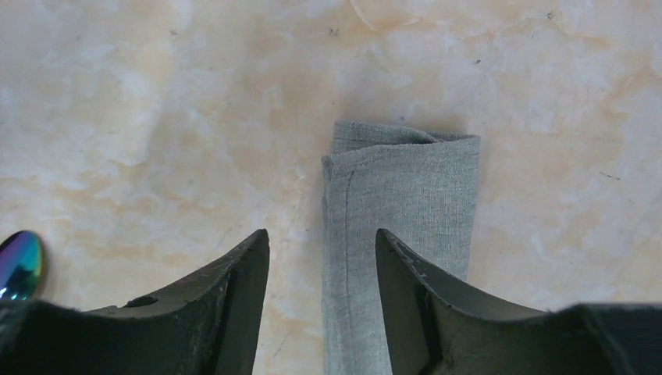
Measured in 3D, the distance from the spot at pixel (422, 97) to the spot at pixel (382, 76) is 2.7 cm.
Of the spot at pixel (402, 206) and the spot at pixel (440, 355), the camera is farther from the spot at pixel (402, 206).
Relative to the camera, the spot at pixel (382, 76) sits at a depth of 20.4 cm.
